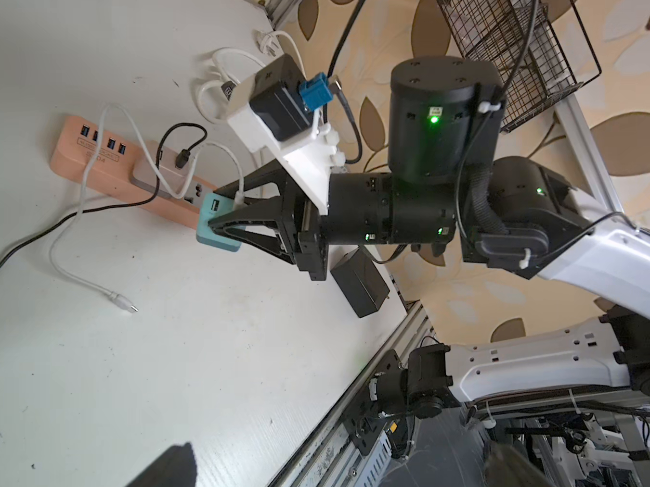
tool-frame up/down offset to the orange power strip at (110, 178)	0.029m up
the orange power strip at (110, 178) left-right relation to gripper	Left
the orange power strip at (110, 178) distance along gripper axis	0.263m
